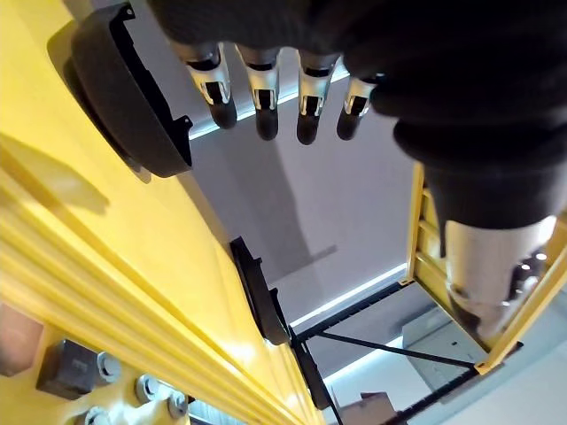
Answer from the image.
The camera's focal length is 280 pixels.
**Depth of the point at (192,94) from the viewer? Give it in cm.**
78.7 centimetres

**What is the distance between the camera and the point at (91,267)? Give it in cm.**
14.8 centimetres

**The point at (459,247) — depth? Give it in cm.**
8.7 centimetres

